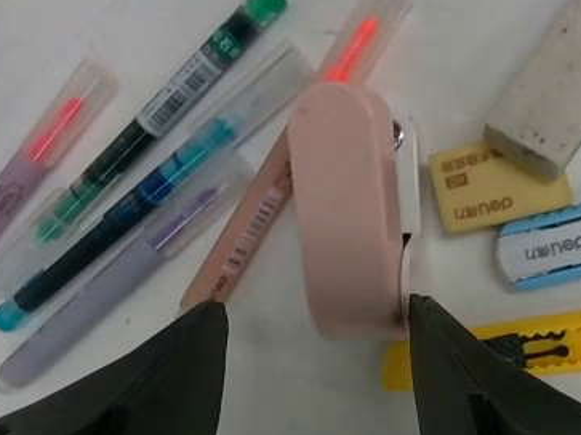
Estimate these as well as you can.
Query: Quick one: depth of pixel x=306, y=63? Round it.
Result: 0.19 meters.
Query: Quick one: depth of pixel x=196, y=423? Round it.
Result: 0.12 meters.
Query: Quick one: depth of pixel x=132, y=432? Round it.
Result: 0.08 meters.
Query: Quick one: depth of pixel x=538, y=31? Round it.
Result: 0.16 meters.
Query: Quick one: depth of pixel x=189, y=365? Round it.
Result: 0.11 meters.
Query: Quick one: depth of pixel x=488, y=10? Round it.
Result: 0.17 meters.
